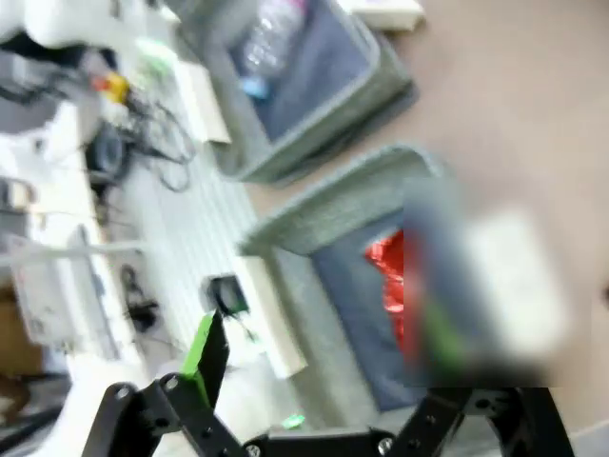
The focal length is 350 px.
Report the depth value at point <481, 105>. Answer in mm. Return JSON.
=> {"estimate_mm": 307}
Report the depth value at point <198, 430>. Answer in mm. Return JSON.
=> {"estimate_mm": 78}
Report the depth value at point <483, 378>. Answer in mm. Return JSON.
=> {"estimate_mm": 87}
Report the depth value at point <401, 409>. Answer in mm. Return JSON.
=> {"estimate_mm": 353}
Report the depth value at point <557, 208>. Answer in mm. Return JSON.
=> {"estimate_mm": 268}
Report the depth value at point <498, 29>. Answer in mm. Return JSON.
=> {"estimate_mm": 286}
